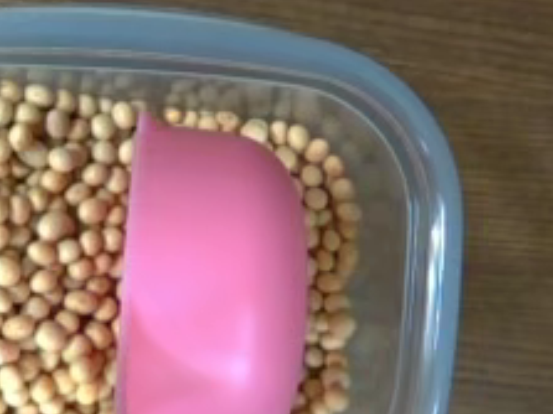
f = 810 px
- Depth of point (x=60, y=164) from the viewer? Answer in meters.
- Maybe 0.190 m.
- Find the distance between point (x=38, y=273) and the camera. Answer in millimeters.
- Close to 186 mm.
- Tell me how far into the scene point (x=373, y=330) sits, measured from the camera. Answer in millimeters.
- Close to 210 mm.
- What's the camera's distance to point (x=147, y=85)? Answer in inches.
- About 7.6 in.
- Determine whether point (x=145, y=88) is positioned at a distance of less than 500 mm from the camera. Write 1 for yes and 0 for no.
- 1
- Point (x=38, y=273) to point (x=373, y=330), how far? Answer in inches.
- It comes to 3.4 in.
